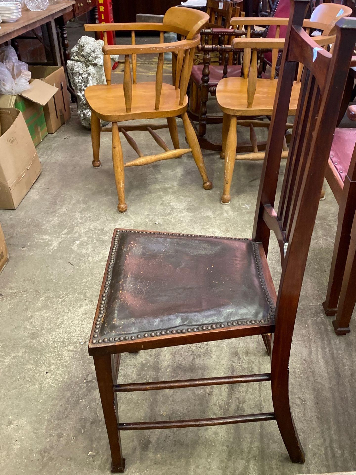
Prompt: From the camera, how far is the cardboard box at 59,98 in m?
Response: Around 3.20 m.

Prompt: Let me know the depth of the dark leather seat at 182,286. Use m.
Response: Around 1.32 m.

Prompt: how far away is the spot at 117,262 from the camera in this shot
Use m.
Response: Around 1.40 m.

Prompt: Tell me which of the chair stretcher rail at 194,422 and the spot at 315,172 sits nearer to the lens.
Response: The spot at 315,172.

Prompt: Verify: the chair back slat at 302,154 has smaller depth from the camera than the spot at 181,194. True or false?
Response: True.

